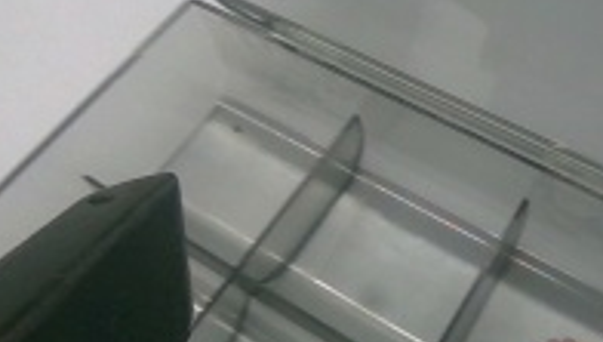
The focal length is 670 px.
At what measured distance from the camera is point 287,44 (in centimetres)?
20.1

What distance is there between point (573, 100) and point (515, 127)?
0.059 m

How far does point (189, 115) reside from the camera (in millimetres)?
237

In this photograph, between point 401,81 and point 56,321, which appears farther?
point 401,81

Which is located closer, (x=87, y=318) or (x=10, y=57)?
(x=87, y=318)

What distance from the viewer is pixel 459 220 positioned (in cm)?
20.5

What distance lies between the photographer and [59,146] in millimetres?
201

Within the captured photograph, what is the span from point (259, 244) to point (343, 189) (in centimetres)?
3.9

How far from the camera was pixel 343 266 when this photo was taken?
207 millimetres

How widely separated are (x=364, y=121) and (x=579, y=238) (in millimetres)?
74

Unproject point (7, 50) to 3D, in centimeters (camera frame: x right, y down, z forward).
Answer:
(-11.2, -4.7, 28.2)

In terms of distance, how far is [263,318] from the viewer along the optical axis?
0.202m

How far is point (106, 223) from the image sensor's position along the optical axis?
0.081m

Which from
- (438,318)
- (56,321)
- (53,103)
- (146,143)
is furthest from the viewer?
(53,103)

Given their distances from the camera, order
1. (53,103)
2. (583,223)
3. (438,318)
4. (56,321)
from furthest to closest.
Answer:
1. (53,103)
2. (438,318)
3. (583,223)
4. (56,321)

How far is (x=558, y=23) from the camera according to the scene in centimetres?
23.4

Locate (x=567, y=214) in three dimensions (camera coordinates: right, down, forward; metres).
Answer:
(0.073, 0.012, 0.174)

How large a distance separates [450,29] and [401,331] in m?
0.114

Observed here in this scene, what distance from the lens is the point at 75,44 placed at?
0.906 feet

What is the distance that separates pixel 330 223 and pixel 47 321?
0.151 metres

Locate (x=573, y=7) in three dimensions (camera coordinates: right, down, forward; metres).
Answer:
(0.102, -0.061, 0.236)

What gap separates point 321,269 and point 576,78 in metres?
0.109

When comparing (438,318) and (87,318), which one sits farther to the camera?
(438,318)
